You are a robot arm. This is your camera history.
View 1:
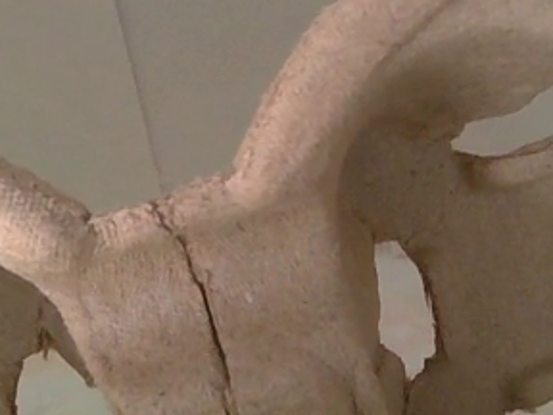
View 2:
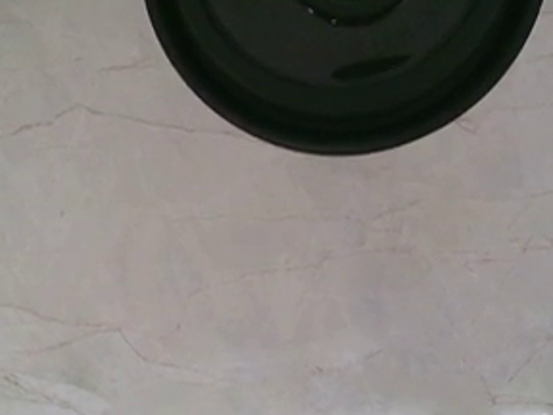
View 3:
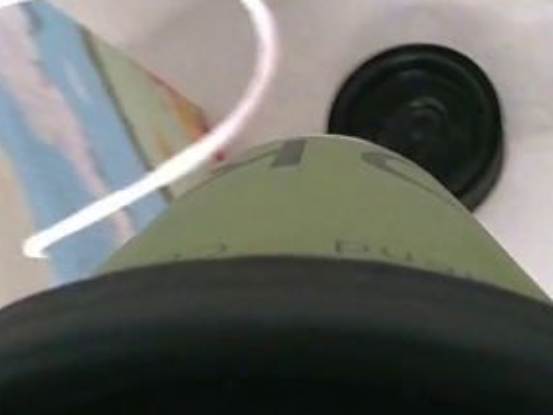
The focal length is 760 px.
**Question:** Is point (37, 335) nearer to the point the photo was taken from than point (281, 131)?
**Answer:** Yes.

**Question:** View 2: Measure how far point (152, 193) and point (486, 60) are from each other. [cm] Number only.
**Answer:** 15.7

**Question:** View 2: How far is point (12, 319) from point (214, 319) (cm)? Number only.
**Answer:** 8.0

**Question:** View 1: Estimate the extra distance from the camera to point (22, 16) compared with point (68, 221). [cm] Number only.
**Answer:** 15.8

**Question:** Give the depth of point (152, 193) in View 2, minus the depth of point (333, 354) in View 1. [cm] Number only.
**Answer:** 20.9

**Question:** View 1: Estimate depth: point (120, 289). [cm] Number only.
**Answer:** 7.2

